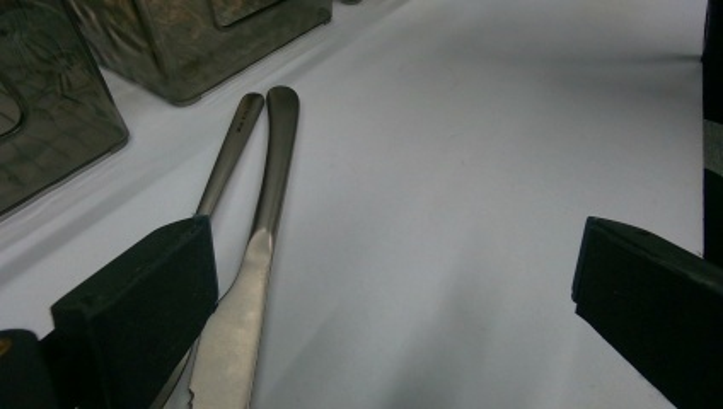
<question>distance camera point <428, 239>
I need it in millimetres. Roughly is fine. Leave out the unit.</question>
<answer>166</answer>
<question>Guess how far the knife at <256, 282> is from the lens. I need it in millimetres. Roughly is fine. Leave out the unit.</question>
<answer>144</answer>
<question>Please report the distance between the lens and point <338, 108>. I need it in millimetres. Roughly is fine. Leave out the unit.</question>
<answer>220</answer>
<question>From where the camera sits, does point <462, 103> lie nearer than point <33, 295>? (yes/no)</question>
<answer>no</answer>
<question>Could you tell me how far apart the knife at <256, 282> and point <428, 239> really are, in millimetres? Roughly is fine. Leave out the unit.</question>
<answer>76</answer>
